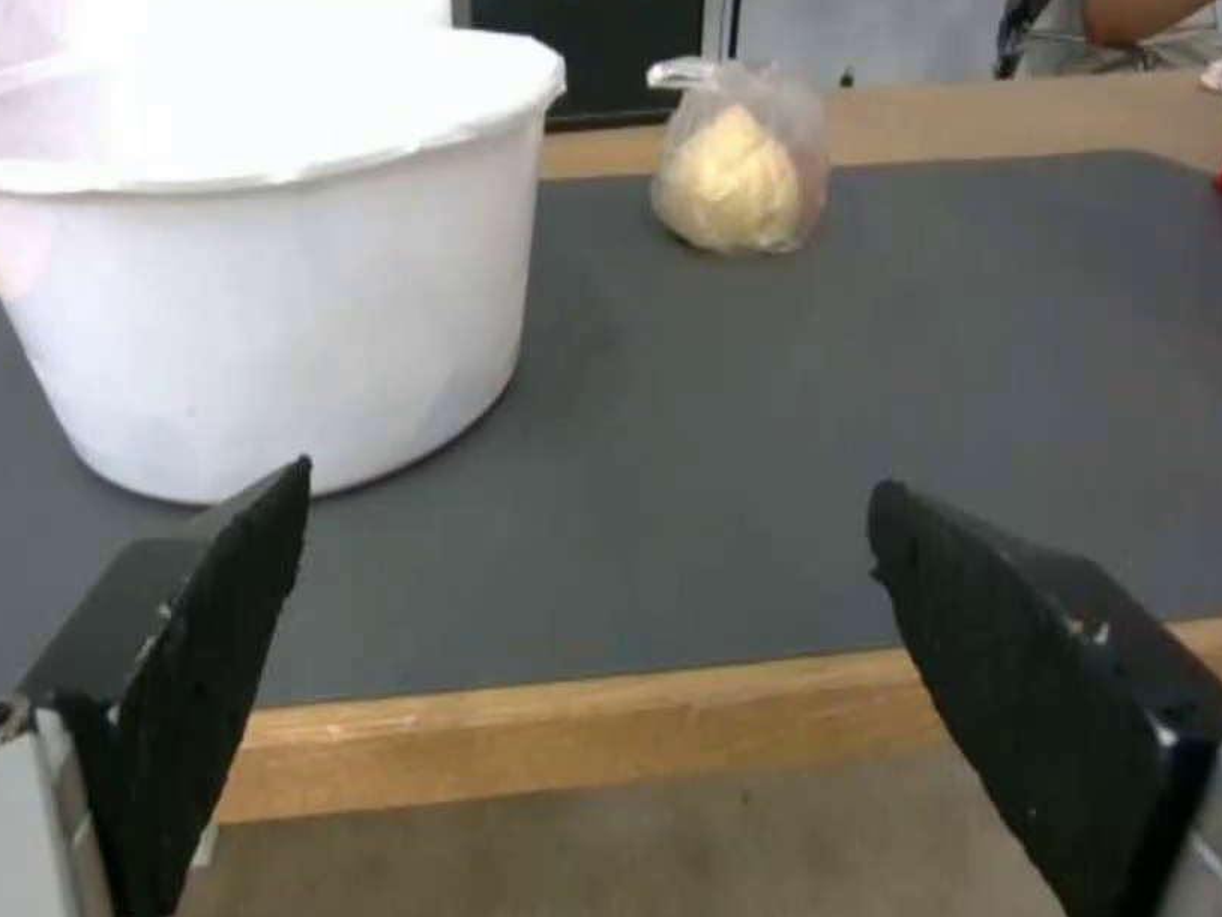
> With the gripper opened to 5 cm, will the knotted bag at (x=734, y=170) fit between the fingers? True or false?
False.
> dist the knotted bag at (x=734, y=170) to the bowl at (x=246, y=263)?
Roughly 28 cm.
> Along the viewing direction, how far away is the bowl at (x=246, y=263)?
Roughly 19 cm.
